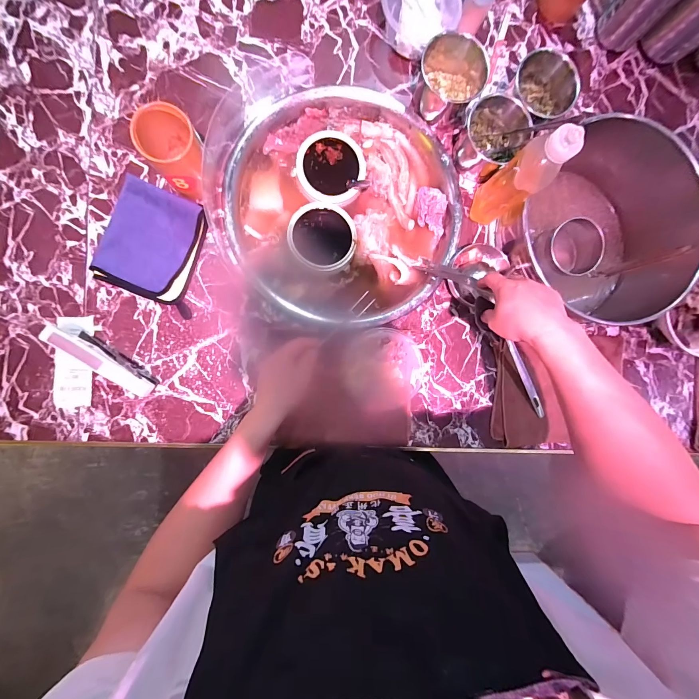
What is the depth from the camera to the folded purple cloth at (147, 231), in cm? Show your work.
Edge pixels: (173, 193), (131, 292)
Actual size parallel to the image plane ≈ 18.8 cm
Size in the image = √((173 - 131)² + (292 - 193)²) = 108 px
Focal length ≈ 310 px
Distance = focal length × actual size / size in the image = 310 × 18.8 / 108 = 54.0 cm
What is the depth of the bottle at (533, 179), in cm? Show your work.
Edge pixels: (572, 123), (477, 224)
Actual size parallel to the image plane ≈ 22.5 cm
Size in the image = √((572 - 477)² + (224 - 123)²) = 139 px
Distance = focal length × actual size / size in the image = 310 × 22.5 / 139 = 50.2 cm
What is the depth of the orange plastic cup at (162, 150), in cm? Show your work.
Edge pixels: (130, 122), (201, 195)
Actual size parallel to the image plane ≈ 16.4 cm
Size in the image = √((201 - 130)² + (195 - 122)²) = 102 px
Distance = focal length × actual size / size in the image = 310 × 16.4 / 102 = 49.8 cm
